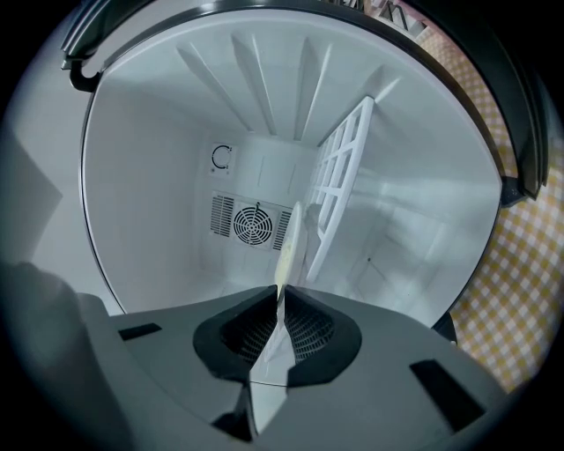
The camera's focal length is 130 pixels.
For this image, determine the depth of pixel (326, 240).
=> 9.0 centimeters from the camera.
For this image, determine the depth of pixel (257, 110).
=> 12.2 centimeters from the camera.
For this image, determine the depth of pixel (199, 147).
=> 20.9 centimeters from the camera.
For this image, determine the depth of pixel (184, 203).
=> 21.9 centimeters from the camera.
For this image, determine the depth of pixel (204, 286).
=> 27.8 centimeters from the camera.
